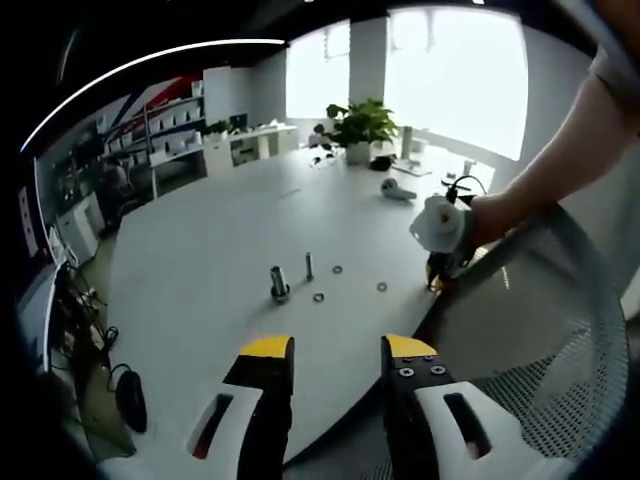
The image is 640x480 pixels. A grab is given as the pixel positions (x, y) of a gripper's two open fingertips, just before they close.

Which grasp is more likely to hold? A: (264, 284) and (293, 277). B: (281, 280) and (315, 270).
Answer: A

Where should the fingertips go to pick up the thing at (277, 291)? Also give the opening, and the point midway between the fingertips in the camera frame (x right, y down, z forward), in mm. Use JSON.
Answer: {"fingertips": [[261, 289], [296, 278]], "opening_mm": 62, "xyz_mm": [-91, 63, 338]}

